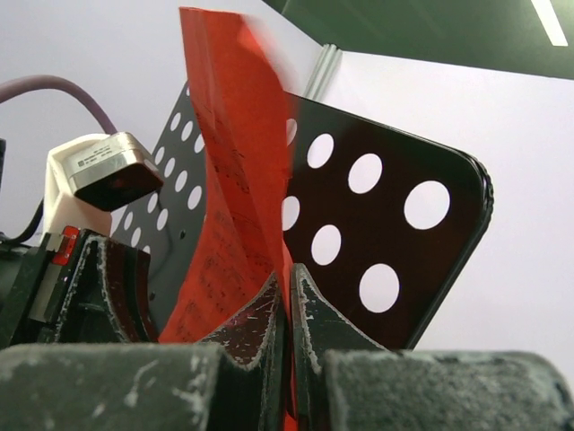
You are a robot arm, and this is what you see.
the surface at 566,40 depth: 639 mm.
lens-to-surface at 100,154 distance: 227 mm.
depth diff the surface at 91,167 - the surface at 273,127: 89 mm.
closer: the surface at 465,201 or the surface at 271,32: The surface at 465,201.
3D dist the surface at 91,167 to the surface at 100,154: 9 mm.
